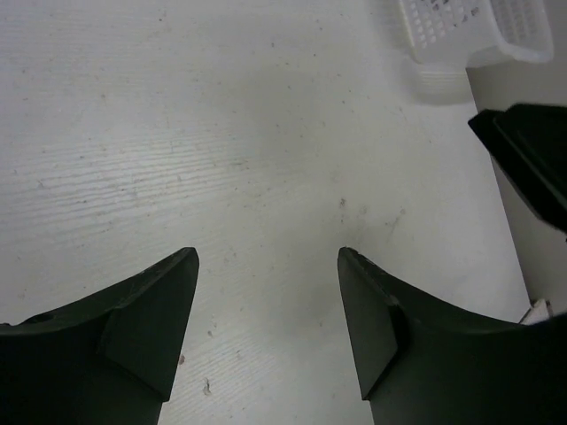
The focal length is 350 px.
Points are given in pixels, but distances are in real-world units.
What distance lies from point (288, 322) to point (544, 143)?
20.4cm

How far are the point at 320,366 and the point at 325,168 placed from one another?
0.578ft

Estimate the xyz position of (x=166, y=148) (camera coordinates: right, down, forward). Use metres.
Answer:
(-0.076, -0.048, 0.237)

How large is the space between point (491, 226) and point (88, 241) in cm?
55.1

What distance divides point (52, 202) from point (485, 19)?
0.440 metres

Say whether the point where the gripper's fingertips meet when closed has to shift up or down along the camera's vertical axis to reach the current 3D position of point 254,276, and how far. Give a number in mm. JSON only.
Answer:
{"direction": "down", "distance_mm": 29}

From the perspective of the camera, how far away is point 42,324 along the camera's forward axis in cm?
7.0

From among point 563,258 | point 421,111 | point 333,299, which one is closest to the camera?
point 333,299

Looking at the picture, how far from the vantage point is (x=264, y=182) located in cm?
28.3

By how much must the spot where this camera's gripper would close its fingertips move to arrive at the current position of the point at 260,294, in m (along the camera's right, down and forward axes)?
(-0.008, 0.043, 0.116)

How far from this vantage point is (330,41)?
0.360 metres

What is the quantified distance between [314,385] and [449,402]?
0.811 ft

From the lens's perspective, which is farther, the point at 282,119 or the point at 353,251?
the point at 282,119

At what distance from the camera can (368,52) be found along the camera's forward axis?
39.8 cm

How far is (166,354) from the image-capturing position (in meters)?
0.113

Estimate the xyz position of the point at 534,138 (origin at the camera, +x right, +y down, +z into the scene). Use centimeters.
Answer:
(11.4, -3.5, 15.2)

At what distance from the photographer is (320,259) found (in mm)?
308

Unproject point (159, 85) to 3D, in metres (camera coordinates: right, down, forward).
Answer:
(-0.082, -0.093, 0.241)

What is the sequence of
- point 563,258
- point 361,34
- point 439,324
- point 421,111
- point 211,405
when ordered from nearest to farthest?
point 439,324
point 211,405
point 361,34
point 421,111
point 563,258

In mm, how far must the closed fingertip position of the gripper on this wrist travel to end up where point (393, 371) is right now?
78

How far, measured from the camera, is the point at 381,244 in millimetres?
362

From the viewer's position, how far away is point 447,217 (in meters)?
0.454

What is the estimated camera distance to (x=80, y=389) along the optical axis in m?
0.066

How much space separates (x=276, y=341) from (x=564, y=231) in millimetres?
202

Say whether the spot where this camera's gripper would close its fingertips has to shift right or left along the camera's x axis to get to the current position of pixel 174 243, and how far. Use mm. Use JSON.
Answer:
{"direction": "left", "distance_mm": 64}

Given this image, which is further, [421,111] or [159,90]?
[421,111]

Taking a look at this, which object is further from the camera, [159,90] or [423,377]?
[159,90]
